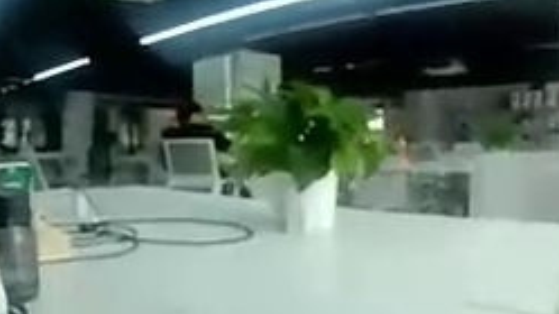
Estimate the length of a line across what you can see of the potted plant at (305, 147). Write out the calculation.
True size: about 24.4 cm
Endpoints: (267, 178), (359, 104)
Size in pixels = sqrt((359 - 267)^2 + (178 - 104)^2) = 118 px
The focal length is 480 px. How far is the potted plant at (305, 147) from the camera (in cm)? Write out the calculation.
Distance = focal length * true size / size in pixels = 480 * 24.4 / 118 = 99.3 cm
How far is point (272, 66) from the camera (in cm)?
562.5
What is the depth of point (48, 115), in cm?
561.8
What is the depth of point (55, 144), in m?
5.605
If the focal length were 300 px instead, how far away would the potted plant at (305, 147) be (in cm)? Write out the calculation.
Distance = focal length * true size / size in pixels = 300 * 24.4 / 118 = 62.0 cm
